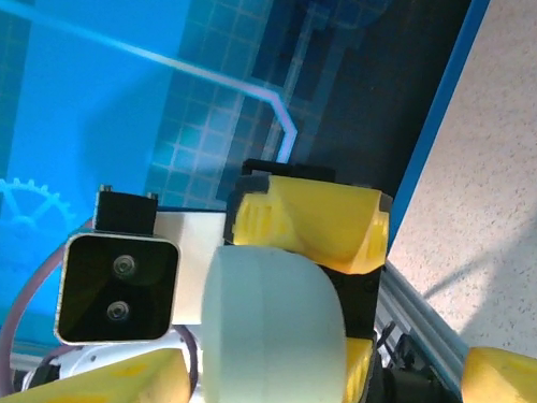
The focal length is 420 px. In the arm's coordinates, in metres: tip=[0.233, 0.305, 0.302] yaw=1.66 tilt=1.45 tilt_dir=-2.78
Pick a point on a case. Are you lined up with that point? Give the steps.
Case: at (274, 348)
Spot straight below the gripper: (324, 369)
Gap right in the picture ≈ 0.015 m (as if seen from straight overhead; perspective puts the point's pixel left of the landing spot)
Gap up in the picture ≈ -0.005 m (as if seen from straight overhead; perspective puts the point's pixel above the landing spot)
Picture right, in the arm's axes = (cos(yaw), sin(yaw)) = (cos(1.66), sin(1.66)) = (-0.089, 0.996)
Picture up, in the arm's axes = (-sin(yaw), cos(yaw)) = (-0.996, -0.089)
Move = gap right × picture right + gap up × picture up = 0.015 × (-0.089, 0.996) + (-0.005) × (-0.996, -0.089) = (0.004, 0.015) m
New position = tip + move = (0.233, 0.305) + (0.004, 0.015) = (0.237, 0.320) m
Length of the move = √(0.004² + 0.015²) = 0.016 m
Lined up (within 0.02 m)? 0.016 < 0.02, so yes
